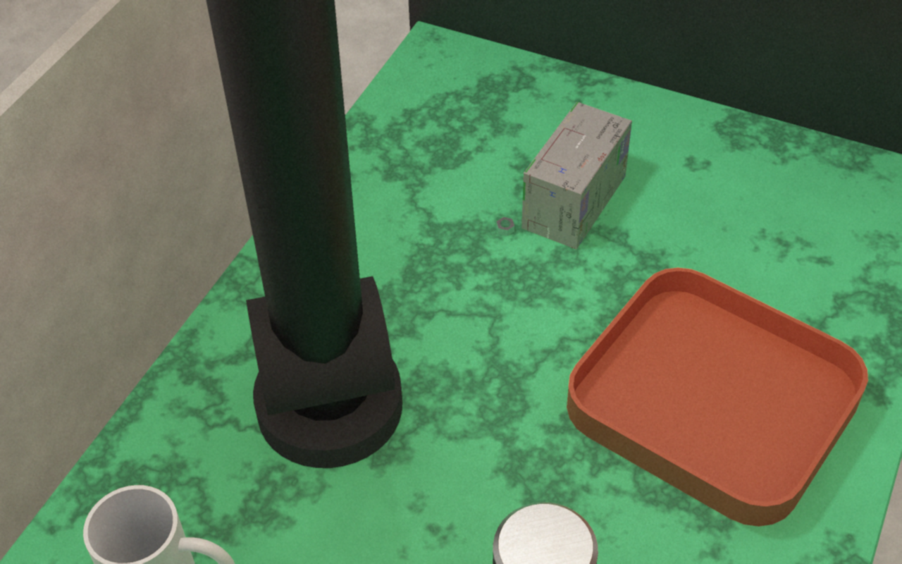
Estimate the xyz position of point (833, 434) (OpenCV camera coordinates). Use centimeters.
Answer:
(31.4, 12.5, 103.8)

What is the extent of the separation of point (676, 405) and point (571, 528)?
0.24m

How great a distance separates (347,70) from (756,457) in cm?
180.9

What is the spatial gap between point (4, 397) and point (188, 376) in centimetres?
30.1

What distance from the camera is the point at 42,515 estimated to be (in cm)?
103.6

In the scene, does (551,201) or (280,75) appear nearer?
(280,75)

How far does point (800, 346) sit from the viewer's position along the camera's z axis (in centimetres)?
113.2

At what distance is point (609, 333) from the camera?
1.11 m

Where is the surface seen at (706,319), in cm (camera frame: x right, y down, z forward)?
(23.4, 3.4, 115.7)

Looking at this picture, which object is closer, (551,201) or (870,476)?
(870,476)

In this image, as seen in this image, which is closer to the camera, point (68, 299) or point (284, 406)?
point (284, 406)

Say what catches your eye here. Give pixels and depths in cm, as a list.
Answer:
- box [576, 175]: 117.8 cm
- tray [717, 394]: 110.1 cm

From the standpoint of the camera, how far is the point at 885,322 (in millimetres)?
1154

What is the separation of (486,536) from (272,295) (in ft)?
0.87

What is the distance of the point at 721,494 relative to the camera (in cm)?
100.8

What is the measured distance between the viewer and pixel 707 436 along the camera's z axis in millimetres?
1072

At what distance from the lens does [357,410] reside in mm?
1057

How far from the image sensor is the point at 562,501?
1036mm
